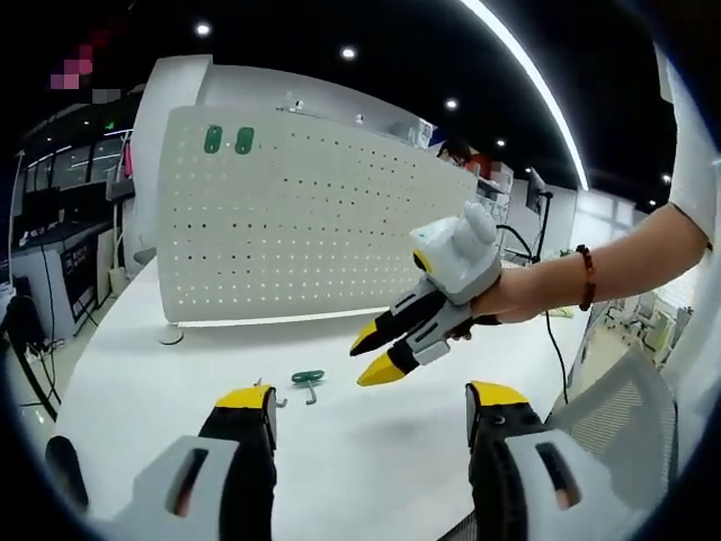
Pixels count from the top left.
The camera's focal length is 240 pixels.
- Distance between point 433,225 and point 265,91 please
Answer in inches. Digits only.
= 117.6
- Distance, point 508,278 to point 344,408? Answer in inches. Digits only.
= 9.3
- How much more depth does point 178,287 have than point 433,225? Answer in inches. Digits only.
= 3.8
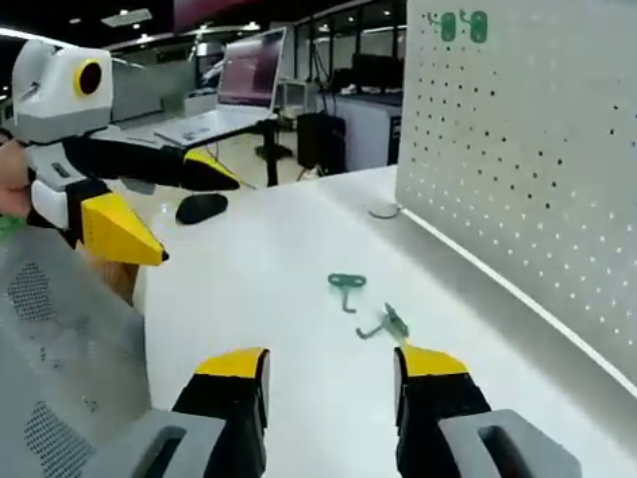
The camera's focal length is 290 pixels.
- Distance between point 500,343 and point 513,145 please
Answer in inches. Digits only.
= 8.7
- Distance, point 474,255 to point 413,369? Answer in inches. Digits only.
= 13.0
- How much more depth does point 304,60 have than point 313,380? Answer in inches. Digits only.
= 177.3
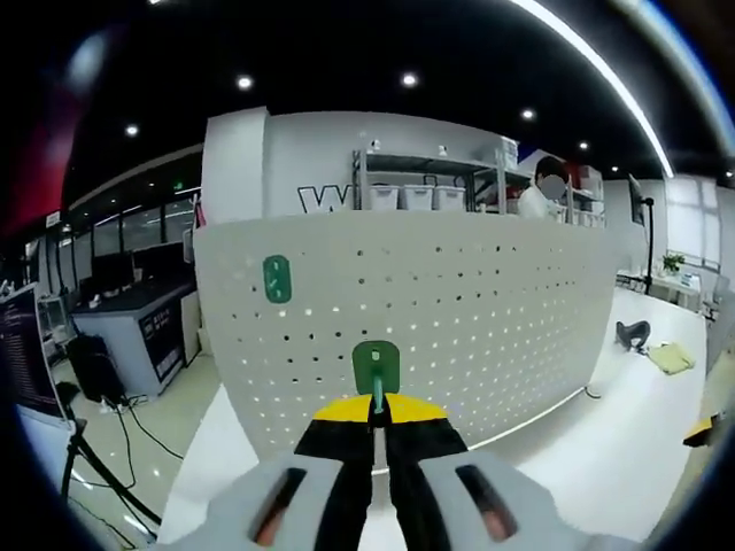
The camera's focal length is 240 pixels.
- Distance between point 195,238 and point 492,304 please
Answer in inches. Digits only.
= 12.8
- Distance, point 357,116 to point 337,133? Answer in inches. Digits only.
= 13.4
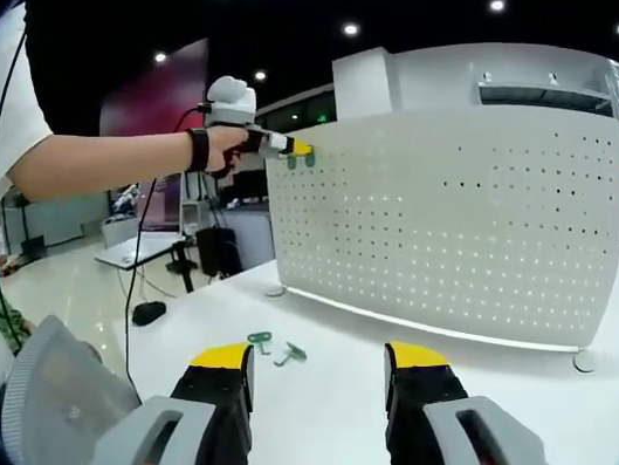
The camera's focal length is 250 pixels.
- Distance between point 349,32 and point 468,266 please
Answer in inches. Digits only.
= 105.6
- Distance, point 376,176 to point 339,100? Answer in inches. Digits only.
= 108.9
